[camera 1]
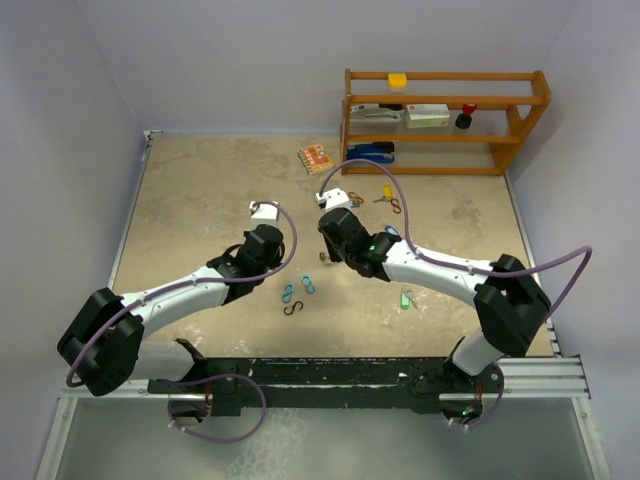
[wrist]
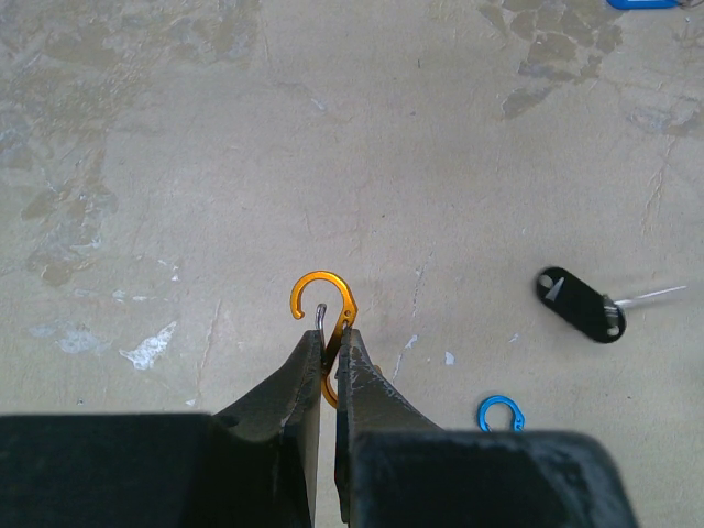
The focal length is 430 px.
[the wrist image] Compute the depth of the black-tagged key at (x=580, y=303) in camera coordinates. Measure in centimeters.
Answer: It's about 22.8 centimeters away.
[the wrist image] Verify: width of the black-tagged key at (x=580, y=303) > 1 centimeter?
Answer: yes
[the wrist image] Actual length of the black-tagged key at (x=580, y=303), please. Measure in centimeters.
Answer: About 5.6 centimeters, I think.
